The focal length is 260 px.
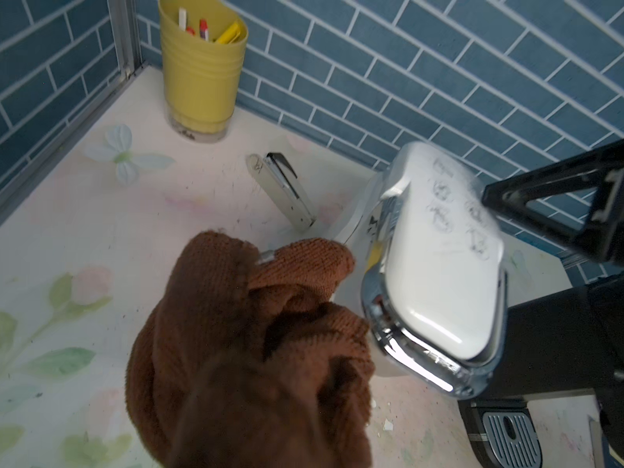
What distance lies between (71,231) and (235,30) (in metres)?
0.35

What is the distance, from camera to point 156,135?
41.3 centimetres

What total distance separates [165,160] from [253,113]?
0.760 feet

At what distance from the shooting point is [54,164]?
32.6cm

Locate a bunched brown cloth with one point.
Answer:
(252, 344)

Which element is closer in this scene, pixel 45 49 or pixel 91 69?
pixel 45 49

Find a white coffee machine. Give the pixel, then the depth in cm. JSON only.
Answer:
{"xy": [449, 280], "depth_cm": 15.3}

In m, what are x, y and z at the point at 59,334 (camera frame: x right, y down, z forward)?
(-0.256, 0.095, 0.242)

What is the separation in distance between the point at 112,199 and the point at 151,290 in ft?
0.44

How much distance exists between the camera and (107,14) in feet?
1.47

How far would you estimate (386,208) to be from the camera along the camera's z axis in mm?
186

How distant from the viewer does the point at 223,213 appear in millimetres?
391

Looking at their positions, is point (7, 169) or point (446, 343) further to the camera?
point (7, 169)

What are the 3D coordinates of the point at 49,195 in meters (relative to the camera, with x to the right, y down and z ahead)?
(-0.326, -0.045, 0.304)

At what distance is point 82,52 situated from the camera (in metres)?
0.41

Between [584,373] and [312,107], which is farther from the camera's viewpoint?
[312,107]

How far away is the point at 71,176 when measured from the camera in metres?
0.33

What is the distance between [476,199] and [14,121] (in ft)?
1.81

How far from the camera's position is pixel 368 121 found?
22.77 inches
